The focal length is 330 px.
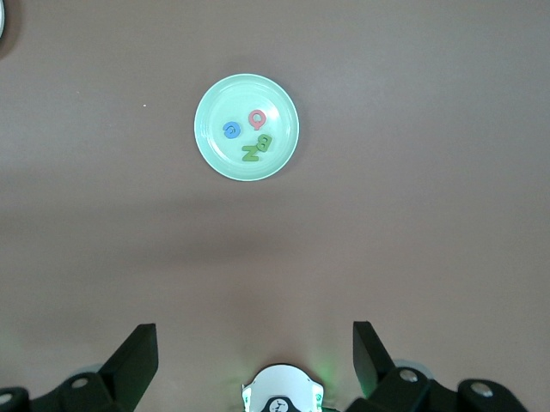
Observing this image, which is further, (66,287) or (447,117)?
(66,287)

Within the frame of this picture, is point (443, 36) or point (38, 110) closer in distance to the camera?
point (443, 36)

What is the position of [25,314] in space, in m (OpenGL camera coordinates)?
(-0.587, -0.250, -0.768)

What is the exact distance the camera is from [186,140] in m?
0.66

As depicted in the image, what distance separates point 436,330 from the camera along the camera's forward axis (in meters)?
0.73

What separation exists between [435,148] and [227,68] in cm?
43.0

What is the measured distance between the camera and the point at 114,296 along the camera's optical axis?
747 mm

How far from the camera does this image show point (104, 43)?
24.74 inches

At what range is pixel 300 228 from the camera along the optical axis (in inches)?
27.28

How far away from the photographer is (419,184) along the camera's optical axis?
0.66 m

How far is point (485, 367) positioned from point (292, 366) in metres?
0.44

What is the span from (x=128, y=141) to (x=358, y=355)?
25.74 inches

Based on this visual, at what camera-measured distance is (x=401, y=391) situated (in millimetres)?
97

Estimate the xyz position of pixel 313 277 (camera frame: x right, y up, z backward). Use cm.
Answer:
(7.8, -15.1, -71.6)

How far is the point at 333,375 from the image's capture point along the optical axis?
76.7 centimetres

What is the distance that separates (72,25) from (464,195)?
82.9cm

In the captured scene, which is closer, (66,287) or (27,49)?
(27,49)
